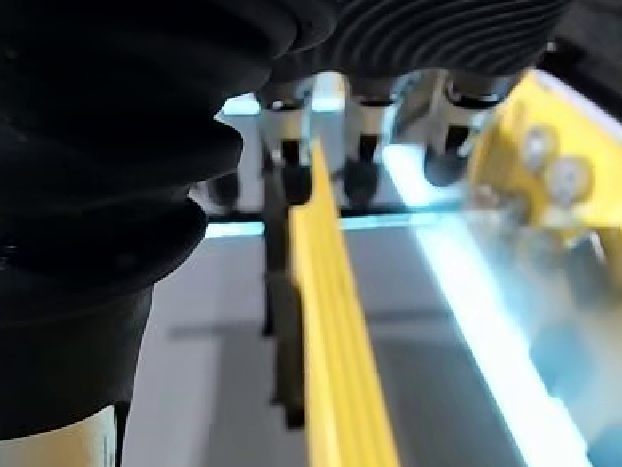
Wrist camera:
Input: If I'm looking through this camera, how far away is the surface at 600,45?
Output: 332 mm
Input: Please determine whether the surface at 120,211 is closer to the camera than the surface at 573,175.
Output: yes
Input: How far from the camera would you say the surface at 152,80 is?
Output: 52 mm
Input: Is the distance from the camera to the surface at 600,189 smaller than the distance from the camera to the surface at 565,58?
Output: no
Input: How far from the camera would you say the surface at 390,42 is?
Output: 91 mm
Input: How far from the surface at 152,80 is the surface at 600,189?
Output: 812 mm
